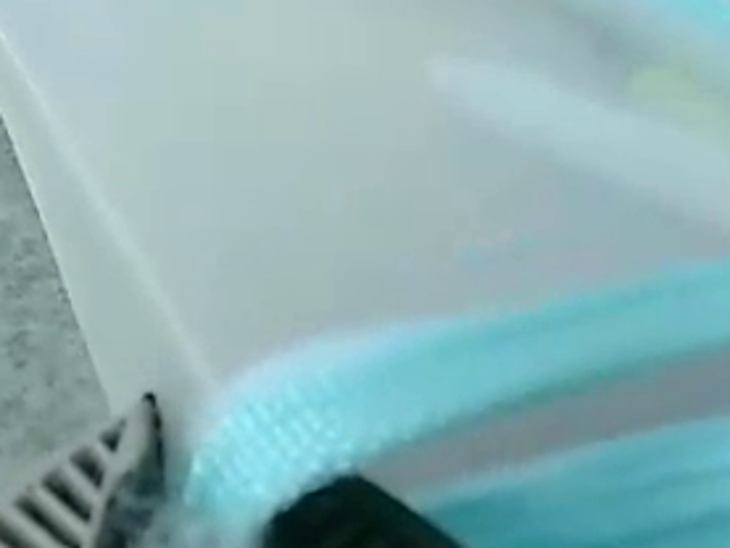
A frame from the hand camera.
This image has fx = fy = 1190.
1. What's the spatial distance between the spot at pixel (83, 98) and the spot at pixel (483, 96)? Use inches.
roughly 2.8 inches
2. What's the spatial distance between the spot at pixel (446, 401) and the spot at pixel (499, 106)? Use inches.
roughly 4.1 inches
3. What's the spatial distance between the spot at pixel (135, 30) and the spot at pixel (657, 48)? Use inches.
roughly 3.8 inches
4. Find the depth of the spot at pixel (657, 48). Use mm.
roughly 218 millimeters
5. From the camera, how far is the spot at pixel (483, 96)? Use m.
roughly 0.209 meters
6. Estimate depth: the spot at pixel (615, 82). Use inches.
roughly 8.3 inches
